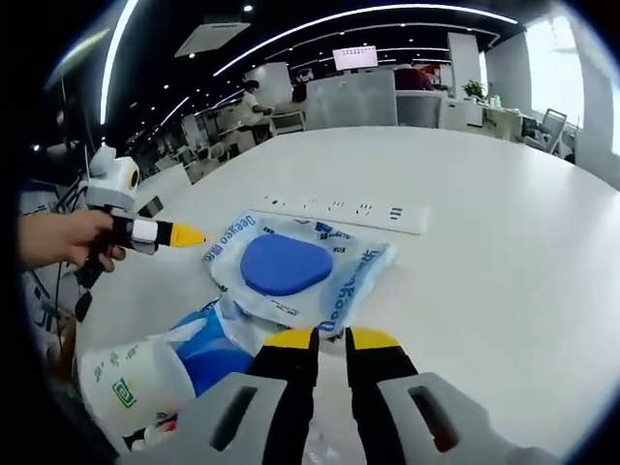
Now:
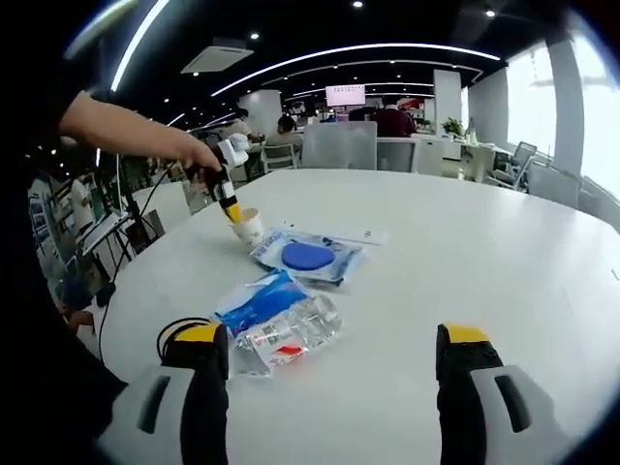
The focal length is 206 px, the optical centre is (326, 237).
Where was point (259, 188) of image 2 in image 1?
[249, 158]
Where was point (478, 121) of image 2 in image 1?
[498, 87]
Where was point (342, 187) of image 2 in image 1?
[354, 146]
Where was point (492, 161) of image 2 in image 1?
[520, 127]
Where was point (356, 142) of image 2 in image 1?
[372, 98]
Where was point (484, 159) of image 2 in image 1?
[511, 124]
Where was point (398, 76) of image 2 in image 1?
[410, 40]
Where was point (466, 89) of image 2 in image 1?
[483, 54]
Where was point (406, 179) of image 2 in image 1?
[435, 135]
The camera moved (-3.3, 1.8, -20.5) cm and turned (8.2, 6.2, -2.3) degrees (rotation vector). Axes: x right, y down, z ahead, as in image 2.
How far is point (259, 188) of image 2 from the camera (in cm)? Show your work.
In image 1: (249, 158)
Lens distortion: too large to triangulate
Estimated depth ~ 91.4 cm
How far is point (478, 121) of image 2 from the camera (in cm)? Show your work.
In image 1: (498, 87)
Lens distortion: too large to triangulate
Estimated depth ~ 340.4 cm
